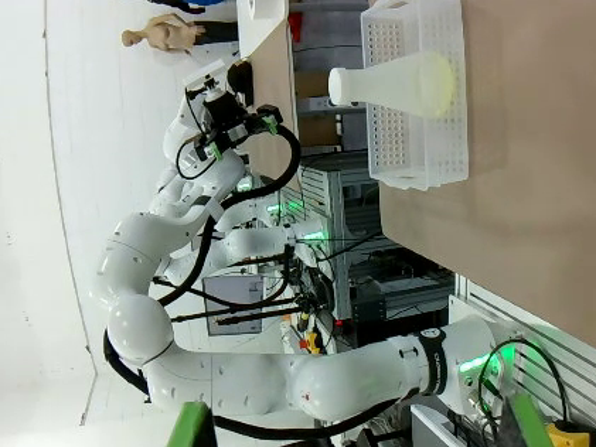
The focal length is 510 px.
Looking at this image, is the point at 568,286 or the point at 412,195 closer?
the point at 568,286

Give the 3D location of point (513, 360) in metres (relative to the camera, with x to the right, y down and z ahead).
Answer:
(0.388, 0.243, 0.848)

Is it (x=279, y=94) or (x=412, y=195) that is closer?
(x=412, y=195)

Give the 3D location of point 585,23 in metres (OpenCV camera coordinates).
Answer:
(0.289, -0.214, 0.444)

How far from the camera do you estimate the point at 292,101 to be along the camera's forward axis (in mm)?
1714

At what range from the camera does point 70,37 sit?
3.431 m

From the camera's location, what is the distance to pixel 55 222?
146.49 inches

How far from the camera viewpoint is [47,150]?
11.750 ft

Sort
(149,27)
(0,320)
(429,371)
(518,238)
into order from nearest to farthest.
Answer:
1. (518,238)
2. (429,371)
3. (149,27)
4. (0,320)

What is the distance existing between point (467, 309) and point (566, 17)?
654 mm

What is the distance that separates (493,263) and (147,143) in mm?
3478

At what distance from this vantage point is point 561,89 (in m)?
0.500

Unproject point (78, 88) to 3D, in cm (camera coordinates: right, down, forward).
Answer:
(-164.3, -103.1, 353.7)

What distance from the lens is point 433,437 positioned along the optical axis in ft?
3.462

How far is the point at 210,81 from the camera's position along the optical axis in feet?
2.890

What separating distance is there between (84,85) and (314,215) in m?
2.395

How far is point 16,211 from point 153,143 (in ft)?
3.999

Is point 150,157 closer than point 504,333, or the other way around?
point 504,333

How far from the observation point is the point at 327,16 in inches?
121.63

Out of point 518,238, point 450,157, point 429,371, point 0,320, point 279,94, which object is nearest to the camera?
point 518,238

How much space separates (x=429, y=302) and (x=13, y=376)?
3595mm

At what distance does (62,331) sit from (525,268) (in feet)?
13.416

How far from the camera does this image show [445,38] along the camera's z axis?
65.3 cm
